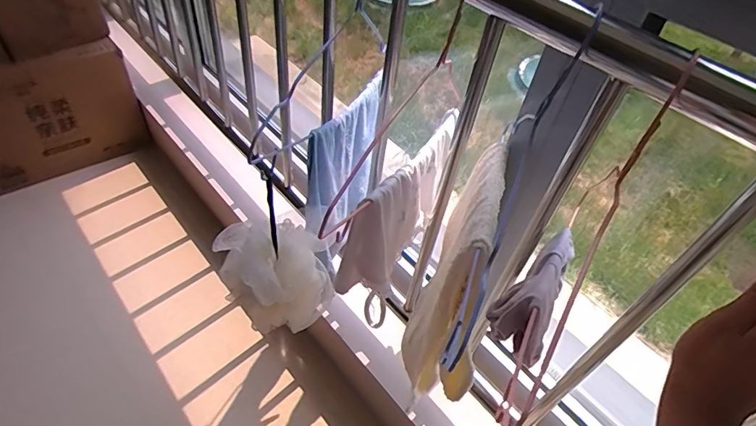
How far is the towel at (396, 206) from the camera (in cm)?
57.1
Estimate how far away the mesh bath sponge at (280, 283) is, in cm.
60.2
